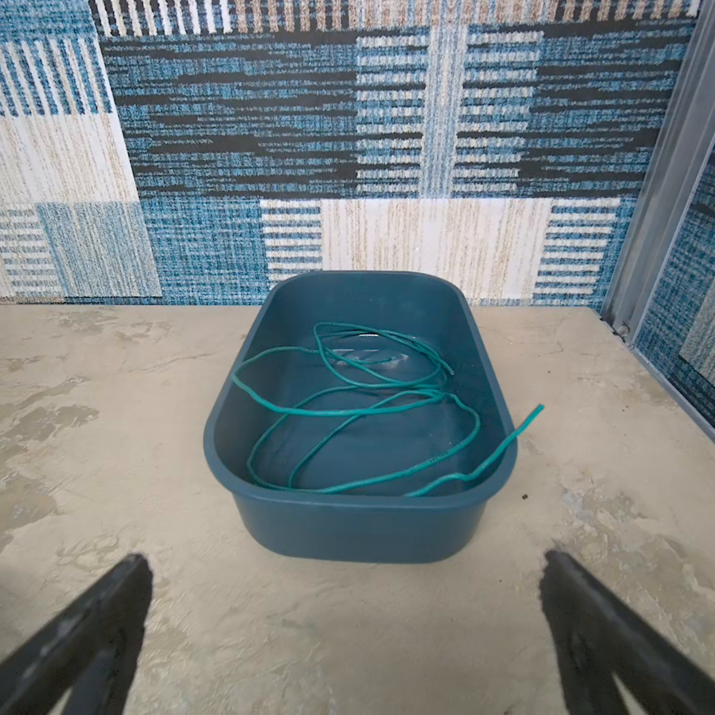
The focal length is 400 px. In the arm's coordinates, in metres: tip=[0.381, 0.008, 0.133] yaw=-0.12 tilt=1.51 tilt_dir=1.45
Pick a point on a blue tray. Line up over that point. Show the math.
Blue tray: at (357, 526)
Spot straight below the gripper: below the image
Gap right in the image ~ 0.005 m
Gap up in the image ~ 0.067 m
Image right, in the arm's axes = (cos(yaw), sin(yaw)) = (cos(-0.12), sin(-0.12)) = (0.993, -0.120)
Image up, in the arm's axes = (-sin(yaw), cos(yaw)) = (0.120, 0.993)
Move = gap right * image right + gap up * image up = 0.005 * (0.993, -0.120) + 0.067 * (0.120, 0.993) = (0.013, 0.066) m
Target = tip + move = (0.381, 0.008) + (0.013, 0.066) = (0.394, 0.074) m
Distance to move = sqrt(0.013**2 + 0.066**2) = 0.067 m
Lined up before moving (within 0.02 m)? 0.067 >= 0.02, so no
